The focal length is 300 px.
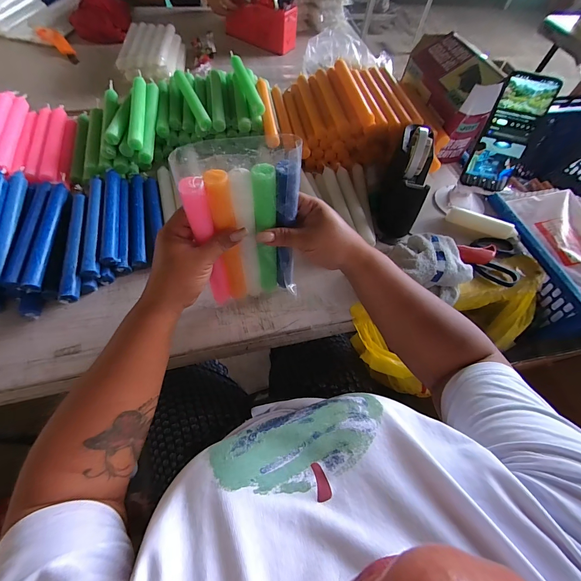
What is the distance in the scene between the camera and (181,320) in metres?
0.431

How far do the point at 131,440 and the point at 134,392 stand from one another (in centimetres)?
4.7

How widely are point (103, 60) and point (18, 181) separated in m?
0.529

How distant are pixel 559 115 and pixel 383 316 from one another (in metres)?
0.950

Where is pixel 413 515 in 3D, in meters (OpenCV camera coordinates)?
(0.078, 0.143, 0.192)

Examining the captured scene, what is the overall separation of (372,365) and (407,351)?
0.403 feet

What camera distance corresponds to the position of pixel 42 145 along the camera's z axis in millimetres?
543

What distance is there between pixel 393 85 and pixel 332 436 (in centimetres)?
69.1

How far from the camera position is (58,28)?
0.837 m

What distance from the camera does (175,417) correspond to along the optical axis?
497 mm

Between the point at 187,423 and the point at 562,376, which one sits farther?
the point at 562,376

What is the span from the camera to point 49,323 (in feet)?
1.356

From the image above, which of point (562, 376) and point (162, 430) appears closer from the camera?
point (162, 430)

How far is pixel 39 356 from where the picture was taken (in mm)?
391

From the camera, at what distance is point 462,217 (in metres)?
0.564

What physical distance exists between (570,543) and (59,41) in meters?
1.287

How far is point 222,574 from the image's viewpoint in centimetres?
17.9

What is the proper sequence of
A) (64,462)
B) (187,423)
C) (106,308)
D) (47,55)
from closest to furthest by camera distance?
(64,462), (106,308), (187,423), (47,55)

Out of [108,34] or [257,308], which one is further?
[108,34]

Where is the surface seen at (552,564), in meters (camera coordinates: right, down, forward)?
(0.137, 0.144, 0.159)

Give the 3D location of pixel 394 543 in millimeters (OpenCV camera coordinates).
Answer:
(63, 152, 181)

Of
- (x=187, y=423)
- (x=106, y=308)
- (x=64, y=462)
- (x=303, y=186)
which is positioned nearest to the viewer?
(x=64, y=462)

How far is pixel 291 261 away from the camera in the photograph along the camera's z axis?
40.5cm
